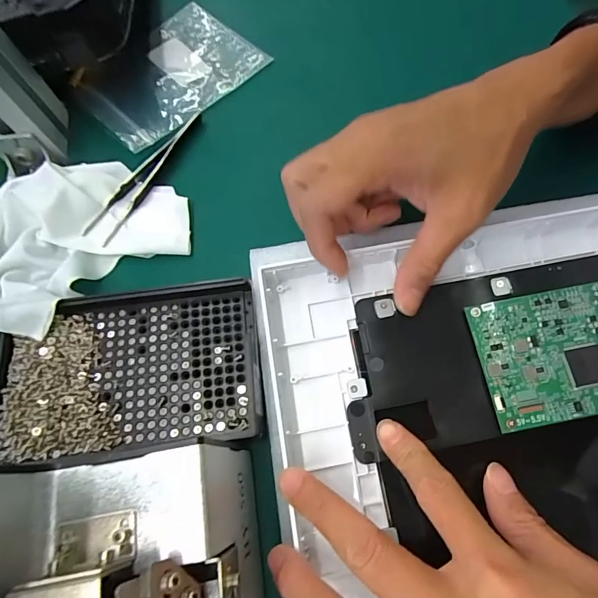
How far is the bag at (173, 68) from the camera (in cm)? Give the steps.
Edge pixels: (101, 124), (237, 33)
Real size across the line of sight ≈ 12.3 cm
Size in the image = √((237 - 101)² + (124 - 33)²) = 164 px
Focal length ≈ 400 px
Depth = focal length · real size / size in the image = 400 · 12.3 / 164 = 30.0 cm
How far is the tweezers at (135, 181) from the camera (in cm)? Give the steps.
Edge pixels: (200, 114), (82, 234)
Real size across the line of sight ≈ 11.3 cm
Size in the image = √((200 - 82)² + (234 - 114)²) = 168 px
Depth = focal length · real size / size in the image = 400 · 11.3 / 168 = 26.9 cm
